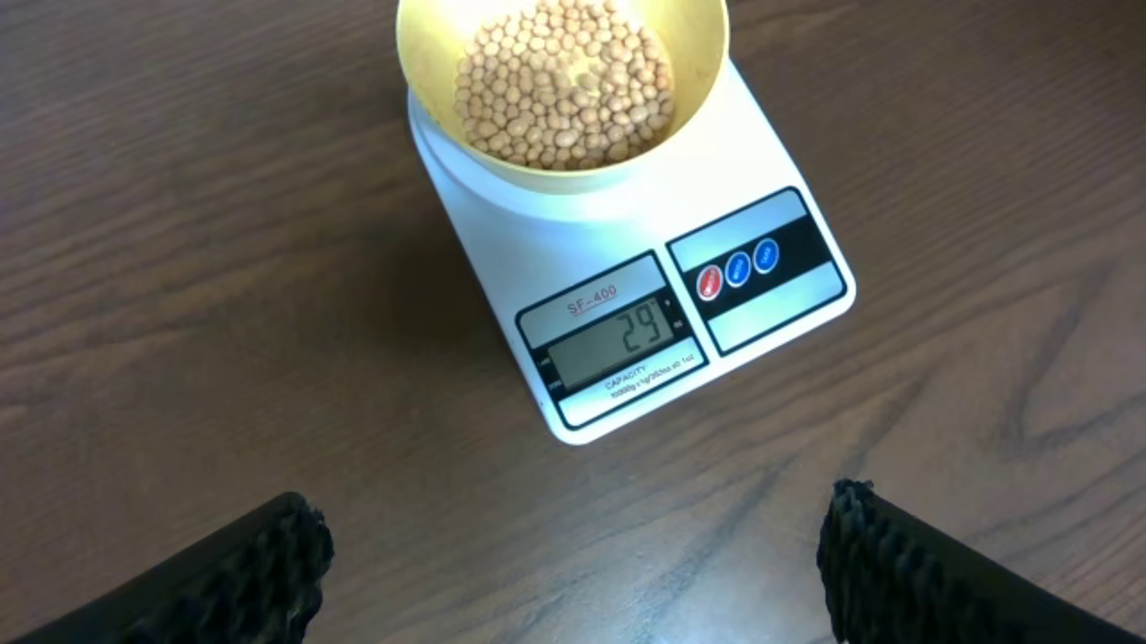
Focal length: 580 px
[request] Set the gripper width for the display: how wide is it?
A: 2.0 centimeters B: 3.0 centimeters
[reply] A
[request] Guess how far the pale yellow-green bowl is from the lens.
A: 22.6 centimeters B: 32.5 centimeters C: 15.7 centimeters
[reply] A
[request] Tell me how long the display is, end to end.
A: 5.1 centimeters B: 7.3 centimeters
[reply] A
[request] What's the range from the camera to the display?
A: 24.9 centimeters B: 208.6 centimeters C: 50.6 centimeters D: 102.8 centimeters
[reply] A
